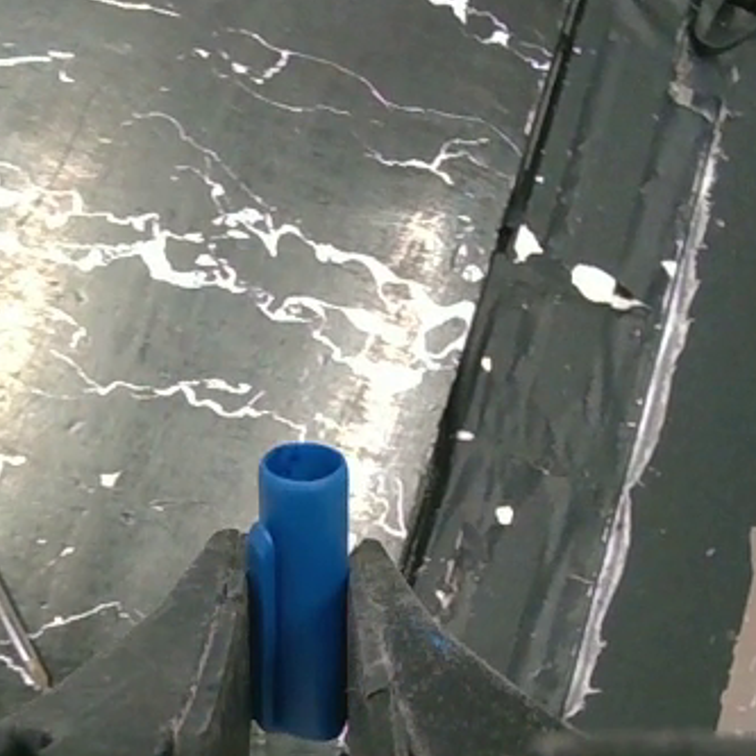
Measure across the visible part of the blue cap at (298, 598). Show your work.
Physical span ~ 3.8 cm
Edges: (298, 443), (298, 734)
Span in pixels = 734 - 443 = 291 px
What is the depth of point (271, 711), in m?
0.127
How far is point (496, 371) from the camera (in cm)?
34.0
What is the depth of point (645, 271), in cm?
35.6
